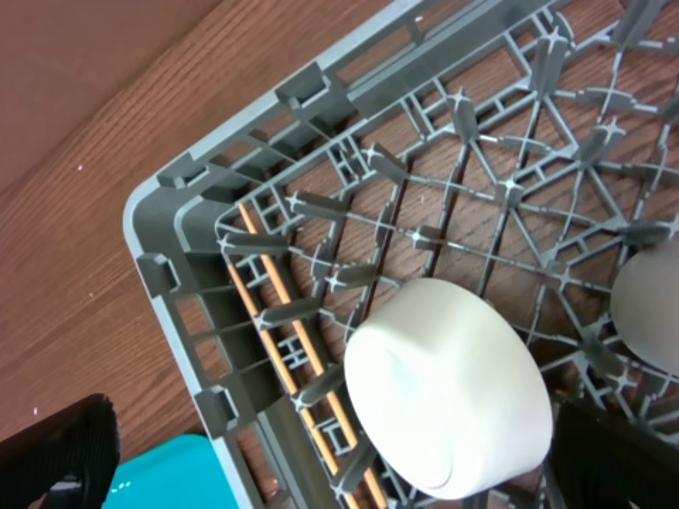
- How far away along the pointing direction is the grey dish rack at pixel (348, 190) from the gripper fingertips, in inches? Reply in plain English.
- I'd say 10.0 inches.
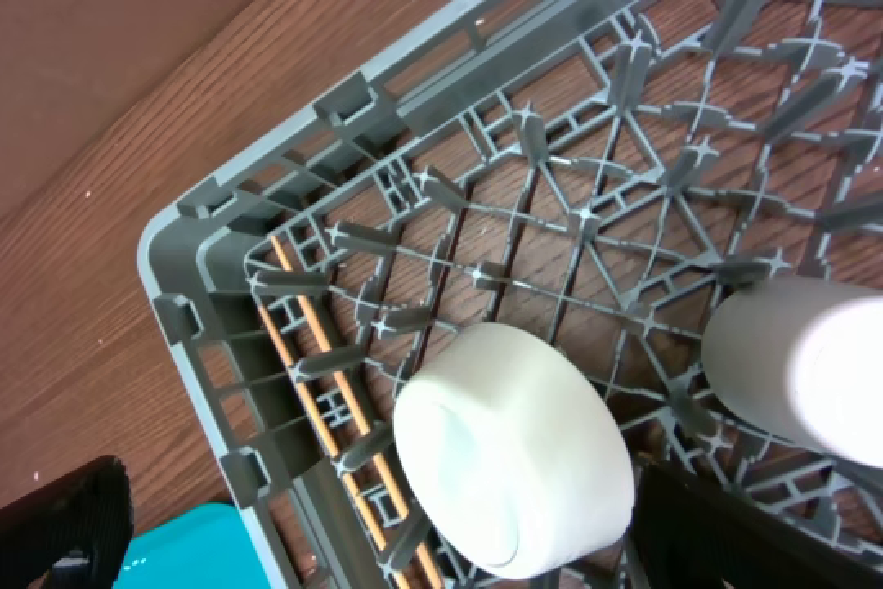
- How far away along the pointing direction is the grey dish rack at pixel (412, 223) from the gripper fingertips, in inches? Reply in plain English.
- I'd say 10.2 inches.
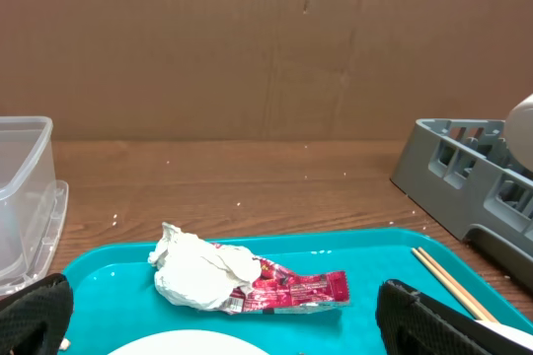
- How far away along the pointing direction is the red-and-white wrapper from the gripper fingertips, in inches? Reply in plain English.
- I'd say 5.4 inches.
